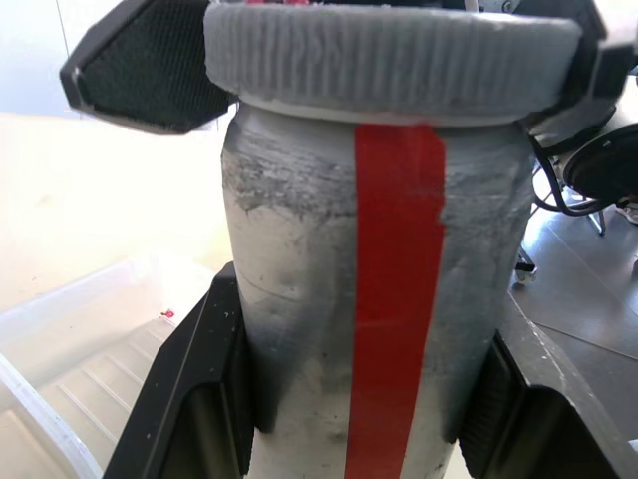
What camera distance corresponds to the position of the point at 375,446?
65 millimetres

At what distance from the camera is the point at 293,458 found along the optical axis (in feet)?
0.23

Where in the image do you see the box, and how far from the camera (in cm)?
[70,379], 20.7 cm

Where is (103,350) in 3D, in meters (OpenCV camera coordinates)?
(-0.126, 0.064, 0.227)

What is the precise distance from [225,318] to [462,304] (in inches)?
1.49

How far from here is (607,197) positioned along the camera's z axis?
281 mm

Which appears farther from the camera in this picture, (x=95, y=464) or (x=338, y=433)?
(x=95, y=464)

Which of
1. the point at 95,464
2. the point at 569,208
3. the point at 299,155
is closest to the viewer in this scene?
the point at 299,155

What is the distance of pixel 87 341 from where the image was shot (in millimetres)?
231

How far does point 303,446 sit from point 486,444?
30mm

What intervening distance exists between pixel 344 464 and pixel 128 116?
7.3 cm

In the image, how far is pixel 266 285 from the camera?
5.8 cm

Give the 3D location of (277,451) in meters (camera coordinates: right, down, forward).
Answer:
(-0.008, 0.038, 0.071)

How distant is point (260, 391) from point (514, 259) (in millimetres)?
47

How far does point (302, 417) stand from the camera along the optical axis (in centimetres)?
6.4

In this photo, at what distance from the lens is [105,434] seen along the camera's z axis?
0.18 metres

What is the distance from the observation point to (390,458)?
0.07m

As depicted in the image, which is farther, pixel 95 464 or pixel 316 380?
pixel 95 464
